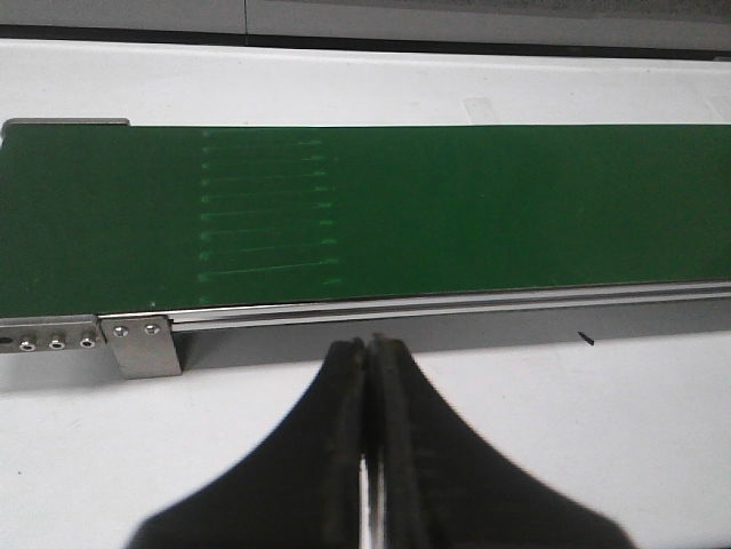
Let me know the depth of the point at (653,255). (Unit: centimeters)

36.6

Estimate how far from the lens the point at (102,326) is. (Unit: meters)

0.296

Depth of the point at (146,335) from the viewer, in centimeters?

30.8

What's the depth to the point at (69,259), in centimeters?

31.3

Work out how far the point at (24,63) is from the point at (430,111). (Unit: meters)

0.375

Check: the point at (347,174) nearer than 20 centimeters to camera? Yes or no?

No.

